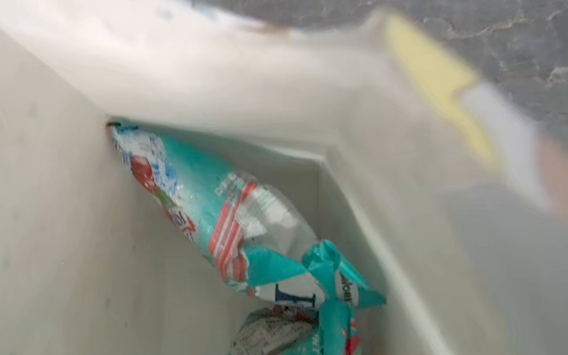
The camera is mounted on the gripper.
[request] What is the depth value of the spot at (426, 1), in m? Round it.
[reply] Estimated at 0.33m.
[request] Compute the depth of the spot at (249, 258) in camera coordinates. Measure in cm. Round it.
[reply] I'd estimate 19cm.
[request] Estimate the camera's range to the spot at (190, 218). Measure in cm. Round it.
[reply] The depth is 19cm.
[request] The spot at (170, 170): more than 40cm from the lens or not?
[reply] no
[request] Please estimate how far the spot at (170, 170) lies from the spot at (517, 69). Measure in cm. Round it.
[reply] Somewhere around 26cm.
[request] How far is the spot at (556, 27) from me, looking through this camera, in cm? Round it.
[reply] The depth is 33cm.
